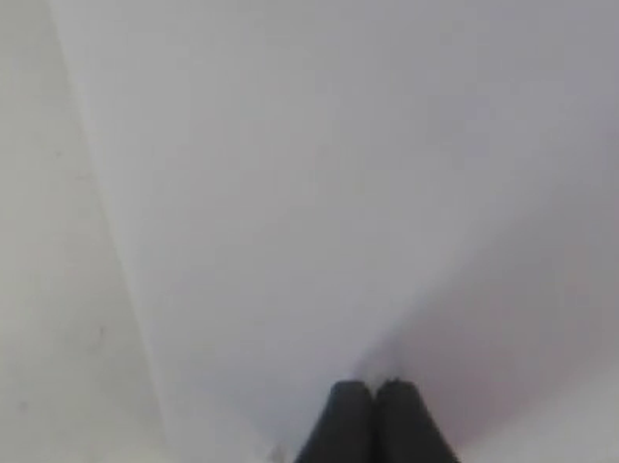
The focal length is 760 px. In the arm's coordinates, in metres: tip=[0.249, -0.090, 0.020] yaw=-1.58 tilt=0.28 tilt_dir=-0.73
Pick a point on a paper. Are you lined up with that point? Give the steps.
Paper: pixel (526, 151)
Where the gripper would land: (364, 423)
Gap right in the picture ≈ 0.027 m
Gap up in the picture ≈ 0.044 m
Picture right, in the arm's axes = (cos(yaw), sin(yaw)) = (cos(-1.58), sin(-1.58)) = (-0.009, -1.000)
Picture up, in the arm's axes = (-sin(yaw), cos(yaw)) = (1.000, -0.009)
Move = gap right · picture right + gap up · picture up = 0.027 · (-0.009, -1.000) + 0.044 · (1.000, -0.009) = (0.044, -0.027) m
Goal = tip + move = (0.249, -0.090) + (0.044, -0.027) = (0.293, -0.117) m
Distance to move = √(0.044² + (-0.027)²) = 0.052 m
Lined up (within 0.02 m)? 0.052 ≥ 0.02, so no
